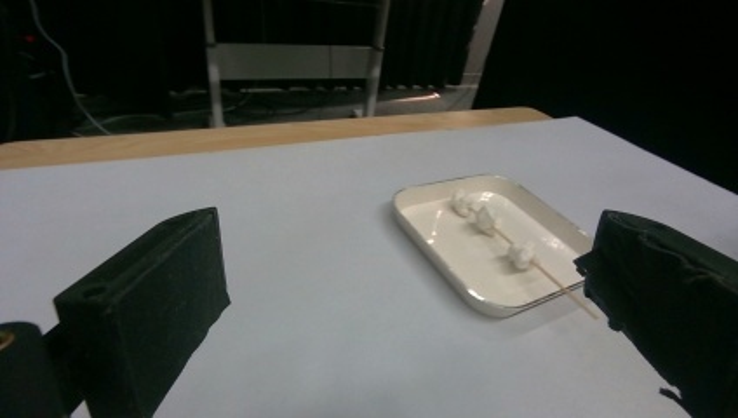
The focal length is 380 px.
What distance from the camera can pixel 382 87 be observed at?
2.34 meters

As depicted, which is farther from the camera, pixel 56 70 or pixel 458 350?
pixel 56 70

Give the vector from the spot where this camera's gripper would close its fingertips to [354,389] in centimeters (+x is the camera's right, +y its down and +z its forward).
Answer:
(-1.8, 9.4, 9.8)

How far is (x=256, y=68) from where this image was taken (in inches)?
64.92

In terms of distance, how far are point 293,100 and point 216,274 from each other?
2.11 meters

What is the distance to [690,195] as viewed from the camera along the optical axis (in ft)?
1.53

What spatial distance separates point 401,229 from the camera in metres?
0.34

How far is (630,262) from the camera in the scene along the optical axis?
0.07 metres

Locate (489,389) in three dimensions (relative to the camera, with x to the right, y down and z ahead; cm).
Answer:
(7.2, 10.7, 22.3)

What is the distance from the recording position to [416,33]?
222.9cm

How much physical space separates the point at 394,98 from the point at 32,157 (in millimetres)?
2072

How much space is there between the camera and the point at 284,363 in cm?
21.9

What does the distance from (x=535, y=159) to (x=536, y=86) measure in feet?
2.75

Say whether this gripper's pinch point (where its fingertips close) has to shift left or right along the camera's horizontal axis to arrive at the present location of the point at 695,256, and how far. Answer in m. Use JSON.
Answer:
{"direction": "right", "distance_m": 0.046}

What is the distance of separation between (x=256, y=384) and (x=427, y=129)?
1.410 ft

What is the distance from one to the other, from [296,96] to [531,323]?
2049 mm

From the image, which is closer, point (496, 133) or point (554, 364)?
point (554, 364)

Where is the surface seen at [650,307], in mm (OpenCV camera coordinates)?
(52, 18, 69)

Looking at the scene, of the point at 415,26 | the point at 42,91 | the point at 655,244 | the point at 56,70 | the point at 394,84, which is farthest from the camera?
the point at 394,84

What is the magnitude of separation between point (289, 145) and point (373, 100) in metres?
1.53

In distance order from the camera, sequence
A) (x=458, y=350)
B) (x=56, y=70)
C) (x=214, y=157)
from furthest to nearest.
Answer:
(x=56, y=70) > (x=214, y=157) > (x=458, y=350)

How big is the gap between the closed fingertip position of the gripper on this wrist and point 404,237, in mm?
214

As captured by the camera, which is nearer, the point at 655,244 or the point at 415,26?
the point at 655,244

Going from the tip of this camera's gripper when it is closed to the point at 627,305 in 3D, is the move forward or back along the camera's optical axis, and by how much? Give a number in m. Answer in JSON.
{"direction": "back", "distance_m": 0.039}

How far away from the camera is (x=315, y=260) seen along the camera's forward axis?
0.29 m

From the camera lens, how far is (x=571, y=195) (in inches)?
16.79

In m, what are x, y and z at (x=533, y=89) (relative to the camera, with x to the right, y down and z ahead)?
(0.528, -0.385, 1.210)
